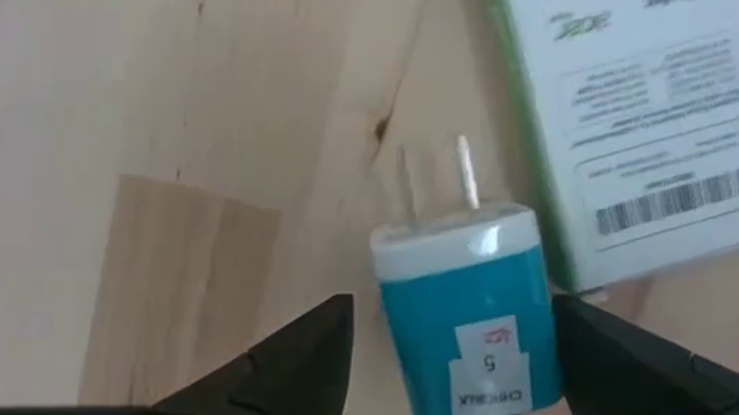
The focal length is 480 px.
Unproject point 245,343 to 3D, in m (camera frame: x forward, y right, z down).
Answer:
(0.119, -0.031, 0.034)

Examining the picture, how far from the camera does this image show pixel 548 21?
3.83 inches

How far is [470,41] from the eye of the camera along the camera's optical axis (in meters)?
0.11

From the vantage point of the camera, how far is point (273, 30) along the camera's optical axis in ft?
0.37

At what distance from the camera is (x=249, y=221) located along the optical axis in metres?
0.12

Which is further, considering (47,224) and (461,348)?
(47,224)

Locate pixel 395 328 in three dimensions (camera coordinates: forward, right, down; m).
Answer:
(0.093, 0.005, 0.024)

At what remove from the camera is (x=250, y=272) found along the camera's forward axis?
0.385 ft

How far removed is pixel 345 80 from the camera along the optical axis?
11.4 cm

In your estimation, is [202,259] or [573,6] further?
[202,259]

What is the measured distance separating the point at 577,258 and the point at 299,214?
65 millimetres

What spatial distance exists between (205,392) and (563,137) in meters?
0.08

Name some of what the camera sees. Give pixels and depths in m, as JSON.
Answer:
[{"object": "blue-and-white charger", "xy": [467, 320], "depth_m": 0.088}]

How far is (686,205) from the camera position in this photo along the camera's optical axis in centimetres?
9.9

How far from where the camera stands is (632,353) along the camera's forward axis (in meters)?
0.07

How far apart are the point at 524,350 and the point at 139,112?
0.10 m
